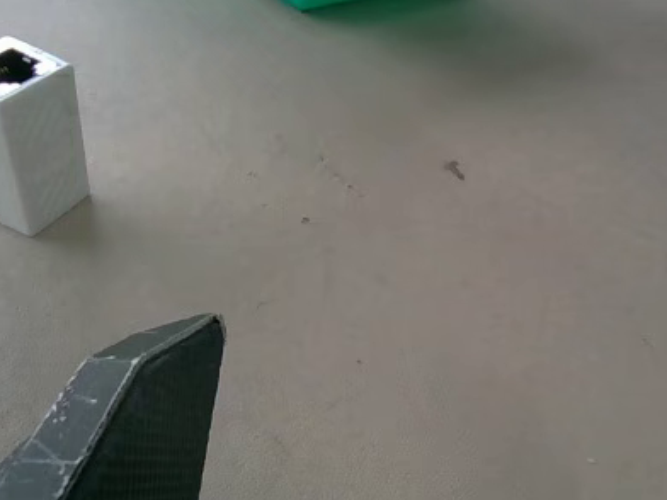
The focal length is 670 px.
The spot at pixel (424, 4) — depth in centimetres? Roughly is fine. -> about 28 cm
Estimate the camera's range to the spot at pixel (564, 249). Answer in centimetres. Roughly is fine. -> about 19 cm
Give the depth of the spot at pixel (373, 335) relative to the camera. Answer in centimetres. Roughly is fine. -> about 16 cm
